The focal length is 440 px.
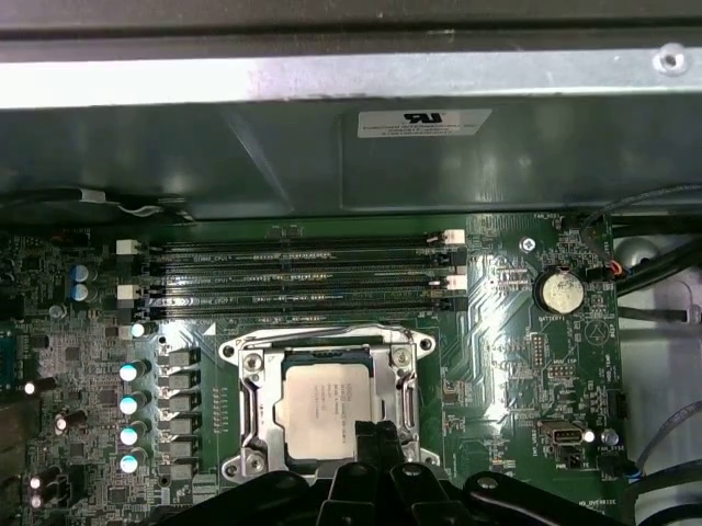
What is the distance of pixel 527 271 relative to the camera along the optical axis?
212mm

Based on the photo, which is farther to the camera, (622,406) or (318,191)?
(622,406)

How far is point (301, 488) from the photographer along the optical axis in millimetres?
102

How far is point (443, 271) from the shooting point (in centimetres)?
20.5

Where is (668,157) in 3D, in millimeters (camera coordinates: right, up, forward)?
(99, 35, 134)

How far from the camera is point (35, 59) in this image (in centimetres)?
6.2

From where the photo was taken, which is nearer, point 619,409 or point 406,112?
point 406,112

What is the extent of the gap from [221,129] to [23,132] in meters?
0.046

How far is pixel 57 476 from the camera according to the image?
0.639 ft

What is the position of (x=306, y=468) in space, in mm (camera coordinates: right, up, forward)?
(-20, -91, 197)

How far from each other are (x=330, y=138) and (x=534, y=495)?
0.100m

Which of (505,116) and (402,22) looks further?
(505,116)

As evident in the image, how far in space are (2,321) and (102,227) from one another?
6.3 centimetres

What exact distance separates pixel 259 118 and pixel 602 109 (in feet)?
0.252

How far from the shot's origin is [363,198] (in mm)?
185

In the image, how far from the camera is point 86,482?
20.2 centimetres

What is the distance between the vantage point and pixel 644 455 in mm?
177
